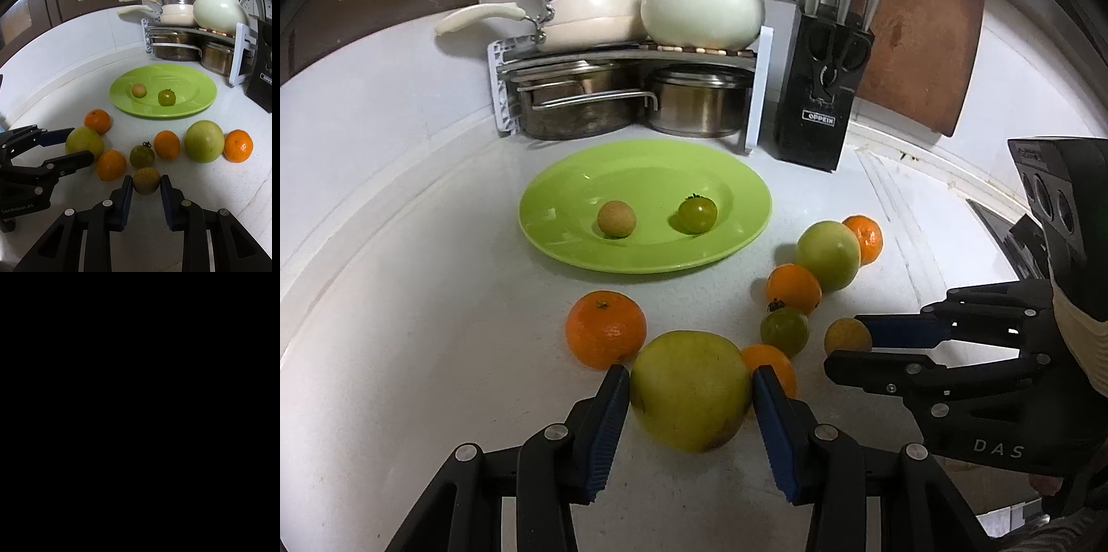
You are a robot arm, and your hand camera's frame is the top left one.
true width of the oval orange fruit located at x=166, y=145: 3.0 centimetres.
